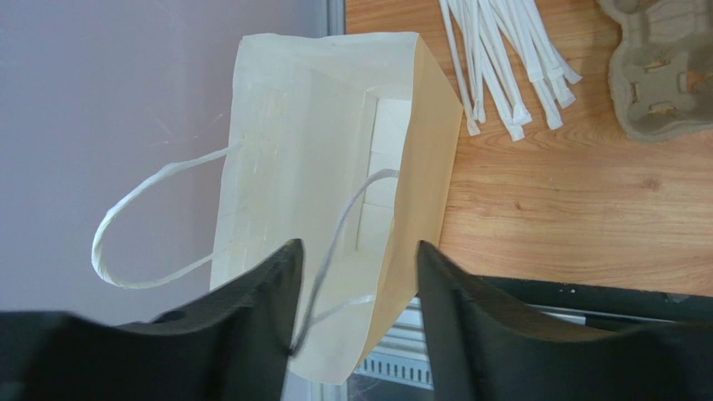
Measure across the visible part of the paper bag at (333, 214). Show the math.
Actual size ~ 21.0 cm
Endpoints: (314, 380), (355, 35)
Size in pixels = sqrt((355 - 314)**2 + (380 - 35)**2) = 347 px
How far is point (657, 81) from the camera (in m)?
0.36
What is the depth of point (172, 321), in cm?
6.7
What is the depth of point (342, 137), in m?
0.40
